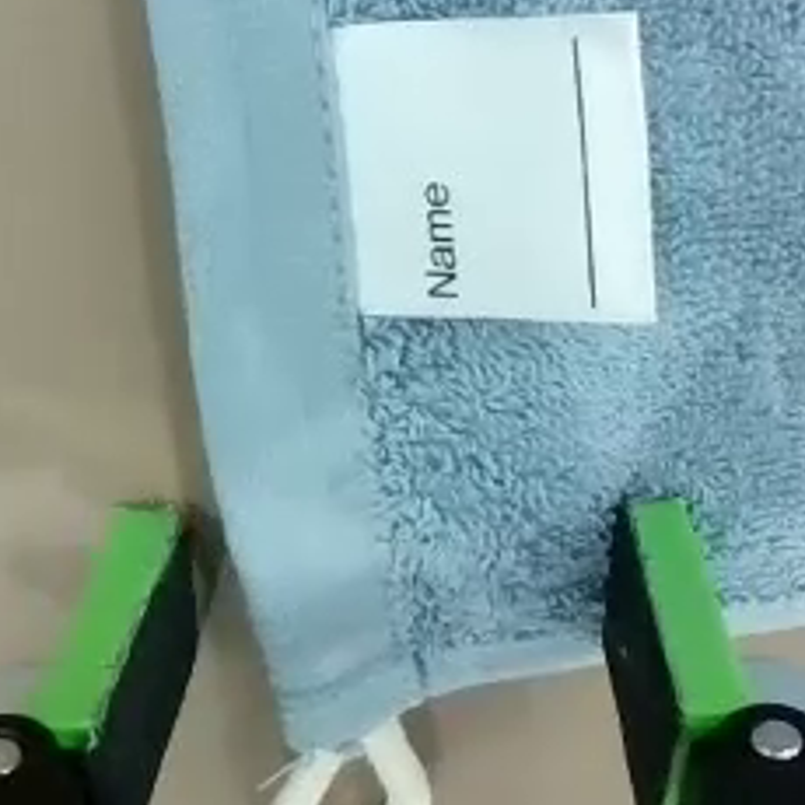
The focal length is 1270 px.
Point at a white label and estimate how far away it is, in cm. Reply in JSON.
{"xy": [498, 173], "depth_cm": 13.1}
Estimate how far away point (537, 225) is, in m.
0.132
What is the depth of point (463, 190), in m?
0.132
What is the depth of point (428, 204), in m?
0.133
